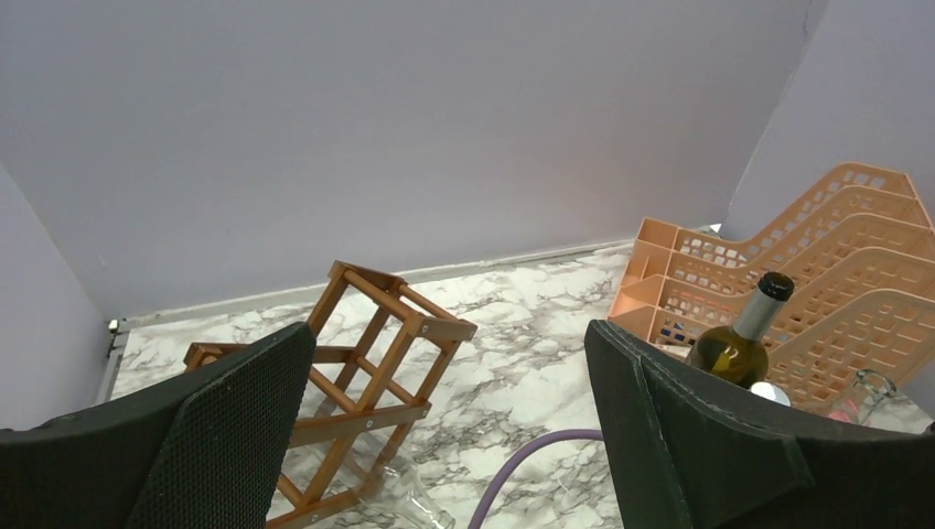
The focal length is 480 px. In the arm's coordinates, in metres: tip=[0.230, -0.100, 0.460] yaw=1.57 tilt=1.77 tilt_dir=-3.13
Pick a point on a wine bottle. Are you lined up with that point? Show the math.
Wine bottle: at (729, 352)
Where the gripper would land if lowered vertically: below the image
Gap right in the image: about 0.290 m
Gap up in the image: about 0.218 m
Image right, in the arm's axes = (cos(yaw), sin(yaw)) = (cos(1.57), sin(1.57)) = (0.001, 1.000)
Image up, in the arm's axes = (-sin(yaw), cos(yaw)) = (-1.000, 0.001)
Move = gap right * image right + gap up * image up = 0.290 * (0.001, 1.000) + 0.218 * (-1.000, 0.001) = (-0.218, 0.290) m
Target = tip + move = (0.230, -0.100) + (-0.218, 0.290) = (0.012, 0.190) m
Distance to move = sqrt((-0.218)^2 + 0.290^2) = 0.363 m
Lined up (within 0.02 m)? 0.363 >= 0.02, so no
